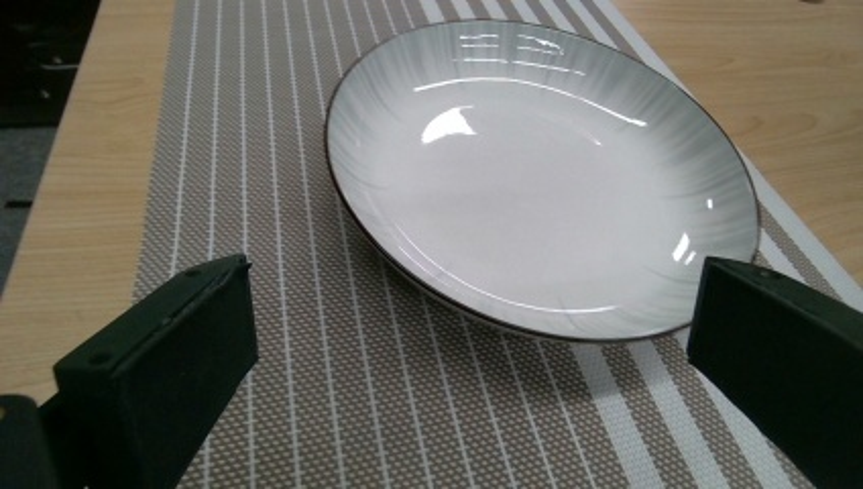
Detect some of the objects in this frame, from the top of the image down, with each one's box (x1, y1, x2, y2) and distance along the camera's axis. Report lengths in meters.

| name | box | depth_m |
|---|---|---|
| gray striped placemat | [136, 0, 863, 487] | 0.149 |
| white oval plate | [328, 20, 759, 340] | 0.213 |

